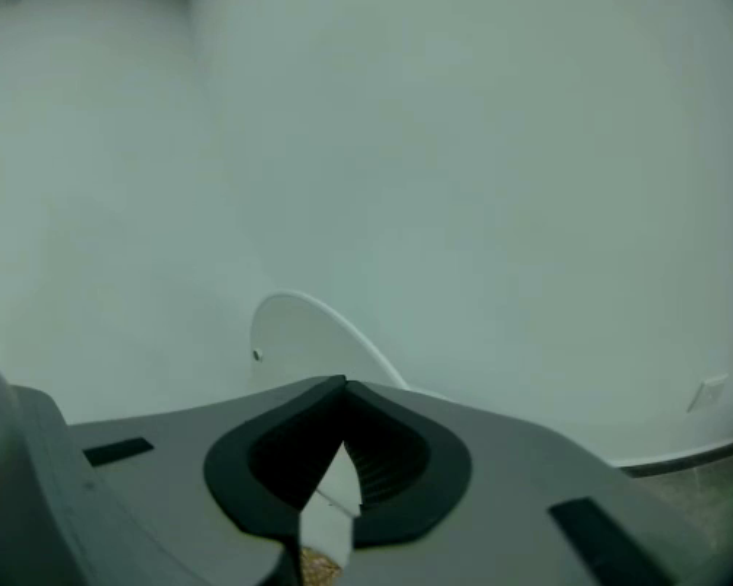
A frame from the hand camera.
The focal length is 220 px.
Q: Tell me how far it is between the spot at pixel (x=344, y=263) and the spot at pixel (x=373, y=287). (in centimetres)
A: roughly 8.9 cm
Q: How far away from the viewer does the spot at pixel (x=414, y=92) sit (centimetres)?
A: roughly 25.1 cm
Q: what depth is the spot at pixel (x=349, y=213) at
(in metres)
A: roughly 0.425 m
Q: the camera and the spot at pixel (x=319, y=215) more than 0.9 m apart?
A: no
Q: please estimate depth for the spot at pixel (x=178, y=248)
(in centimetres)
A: roughly 51.3 cm
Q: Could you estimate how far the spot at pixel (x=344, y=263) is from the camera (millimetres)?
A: roughly 494 mm
